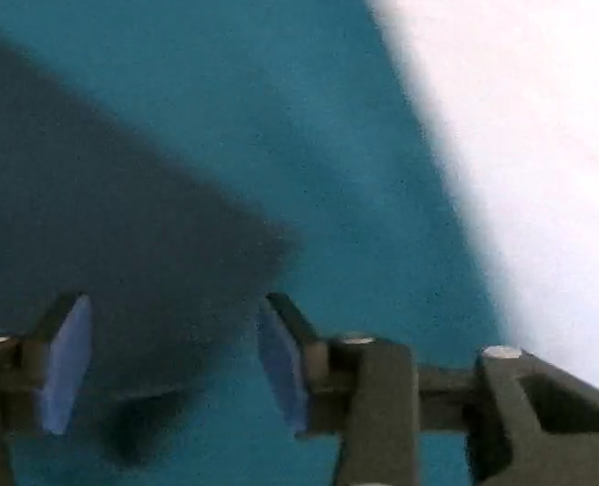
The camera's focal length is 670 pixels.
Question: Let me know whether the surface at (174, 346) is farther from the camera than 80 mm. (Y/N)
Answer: Y

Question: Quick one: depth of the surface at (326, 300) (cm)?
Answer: ~18.5 cm

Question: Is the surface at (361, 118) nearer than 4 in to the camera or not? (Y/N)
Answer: N

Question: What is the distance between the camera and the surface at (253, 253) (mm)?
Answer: ~186 mm

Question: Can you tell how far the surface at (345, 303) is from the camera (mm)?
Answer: ~185 mm

